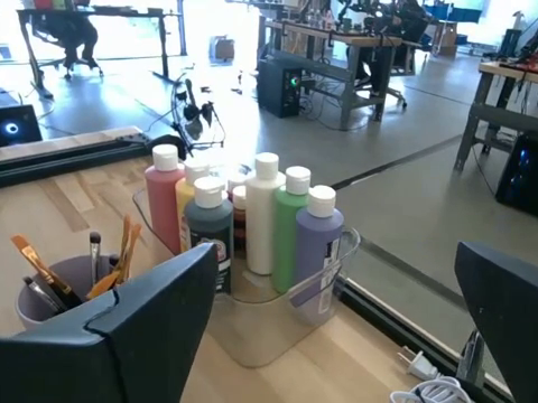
To get the small pink bottle at pixel x=165, y=172 out of the picture by the longest sideways route, do I slide it left or right? Format: JSON -> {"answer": "right"}
Starting from the middle of the photo, should the arm slide left or right to avoid the cup? Format: JSON -> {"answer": "right"}
If a hook dragged the cup horizontally until it reached the nearer side edge of the picture, would it move right or left? Format: JSON -> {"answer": "left"}
Which would survive longer if the image were gradually cropped from the left: the purple bottle at pixel x=319, y=218 or the small pink bottle at pixel x=165, y=172? Format: JSON -> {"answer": "the purple bottle"}
